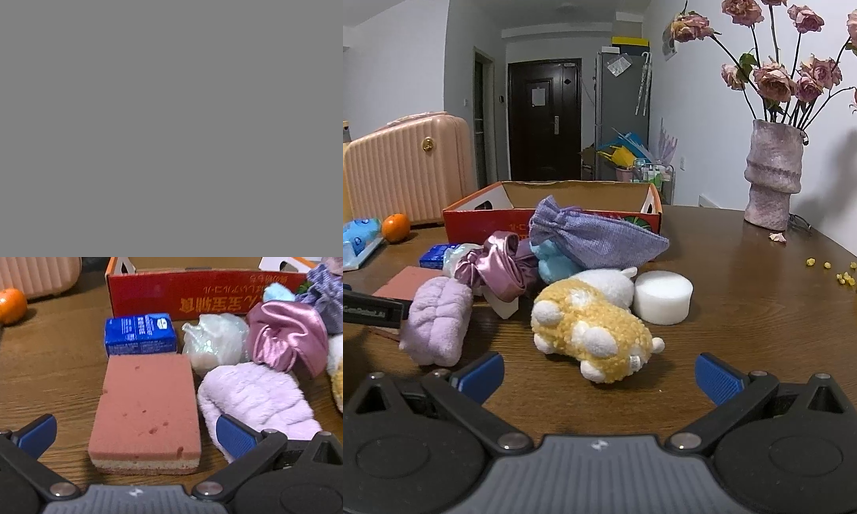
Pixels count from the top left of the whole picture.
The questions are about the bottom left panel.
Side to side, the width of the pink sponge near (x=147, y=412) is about 0.068 m.
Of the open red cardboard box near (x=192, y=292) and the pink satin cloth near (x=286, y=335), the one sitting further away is the open red cardboard box.
